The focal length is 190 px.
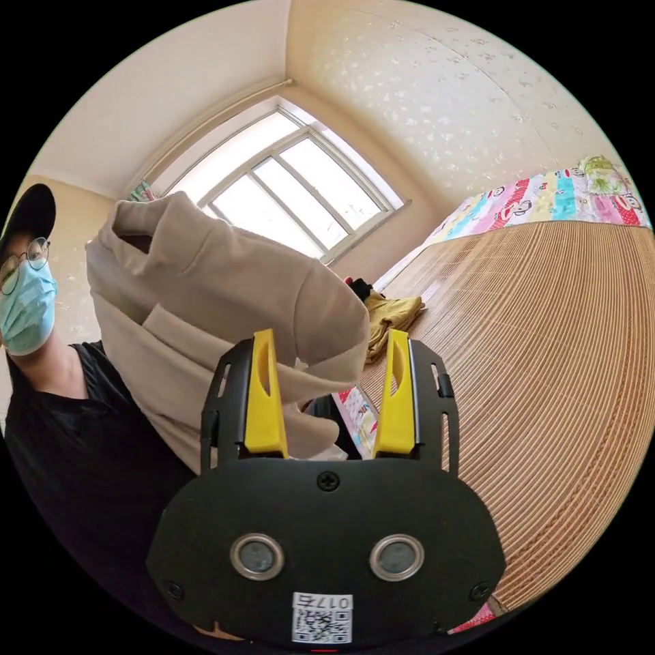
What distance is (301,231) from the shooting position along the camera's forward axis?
190.5 cm

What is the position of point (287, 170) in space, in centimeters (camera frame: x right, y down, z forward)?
(-45.3, -191.8, 169.9)

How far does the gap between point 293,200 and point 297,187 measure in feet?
0.61

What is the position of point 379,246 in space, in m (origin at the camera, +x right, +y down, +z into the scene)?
(0.526, -0.888, 1.747)

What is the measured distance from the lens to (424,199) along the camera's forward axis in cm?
158.1

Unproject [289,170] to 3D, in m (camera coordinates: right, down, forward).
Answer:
(-0.428, -1.907, 1.703)

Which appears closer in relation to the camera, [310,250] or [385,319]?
[385,319]

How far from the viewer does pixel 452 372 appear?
0.35 meters

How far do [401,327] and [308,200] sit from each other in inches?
78.73

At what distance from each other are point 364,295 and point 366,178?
72.18 inches

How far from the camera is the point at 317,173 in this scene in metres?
1.75

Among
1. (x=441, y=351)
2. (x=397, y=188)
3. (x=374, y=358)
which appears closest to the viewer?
(x=441, y=351)

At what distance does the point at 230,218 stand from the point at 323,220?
41.60 inches

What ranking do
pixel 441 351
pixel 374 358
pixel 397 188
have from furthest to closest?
1. pixel 397 188
2. pixel 374 358
3. pixel 441 351

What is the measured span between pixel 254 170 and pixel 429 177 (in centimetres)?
194.6

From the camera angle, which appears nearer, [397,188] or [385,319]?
[385,319]

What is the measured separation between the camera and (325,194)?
5.978ft

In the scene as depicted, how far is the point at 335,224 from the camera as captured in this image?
1.91m

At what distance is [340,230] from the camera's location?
192.5cm

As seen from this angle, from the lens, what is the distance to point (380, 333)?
603mm

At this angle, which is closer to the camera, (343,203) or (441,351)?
(441,351)

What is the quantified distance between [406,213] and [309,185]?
1130 millimetres

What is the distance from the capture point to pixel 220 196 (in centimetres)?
169.1
